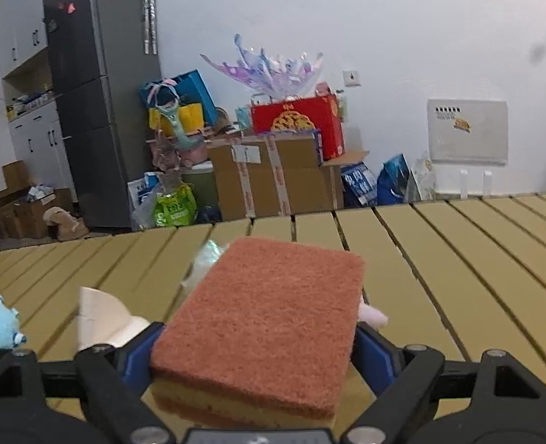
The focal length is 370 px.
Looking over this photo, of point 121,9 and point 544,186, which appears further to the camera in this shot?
point 121,9

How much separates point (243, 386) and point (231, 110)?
7.086 feet

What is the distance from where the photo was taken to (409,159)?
1862mm

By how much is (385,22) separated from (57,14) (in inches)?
76.95

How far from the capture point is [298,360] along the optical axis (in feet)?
0.35

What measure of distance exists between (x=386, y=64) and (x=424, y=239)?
1641 mm

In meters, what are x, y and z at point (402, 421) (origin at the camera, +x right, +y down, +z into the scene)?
(0.025, 0.037, 0.059)

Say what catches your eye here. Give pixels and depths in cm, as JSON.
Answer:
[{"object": "rust-red sponge", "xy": [269, 321], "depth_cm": 12.1}]

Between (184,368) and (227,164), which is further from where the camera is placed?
(227,164)

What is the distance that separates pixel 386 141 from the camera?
188.3 cm

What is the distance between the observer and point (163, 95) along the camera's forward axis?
1.95 m

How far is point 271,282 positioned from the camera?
0.14 meters

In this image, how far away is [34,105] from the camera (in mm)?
2555

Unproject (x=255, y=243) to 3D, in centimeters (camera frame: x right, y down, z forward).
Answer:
(-0.8, 1.0, 16.3)

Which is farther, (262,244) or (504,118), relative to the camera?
(504,118)

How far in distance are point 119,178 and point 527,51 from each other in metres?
2.37

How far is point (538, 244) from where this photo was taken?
346mm

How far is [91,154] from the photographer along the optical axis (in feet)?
6.75
